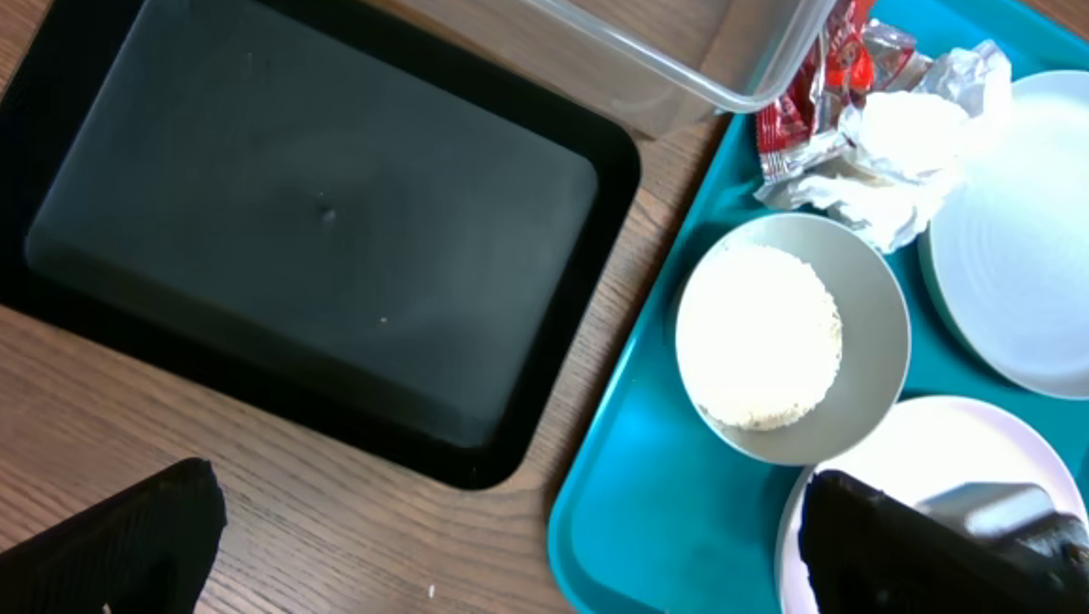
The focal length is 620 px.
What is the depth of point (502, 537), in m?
0.321
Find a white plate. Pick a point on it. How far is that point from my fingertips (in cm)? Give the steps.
Where the fingertips would meet: at (507, 493), depth ≈ 9.5 cm
White plate: at (1016, 246), depth ≈ 35.8 cm
Forward = object depth − fingertip depth = 35.8 − 9.5 = 26.3 cm
Right of the fingertips ≈ 29.7 cm
Down from the fingertips ≈ -5.1 cm
Straight-line distance = √(forward² + right² + down²) = √(26.3² + 29.7² + (-5.1)²) = 40.0 cm
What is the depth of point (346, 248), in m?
0.312
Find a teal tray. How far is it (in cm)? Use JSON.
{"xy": [669, 507], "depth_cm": 32.9}
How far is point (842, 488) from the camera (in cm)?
8.6
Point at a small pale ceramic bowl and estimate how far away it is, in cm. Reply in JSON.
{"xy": [803, 235], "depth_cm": 31.3}
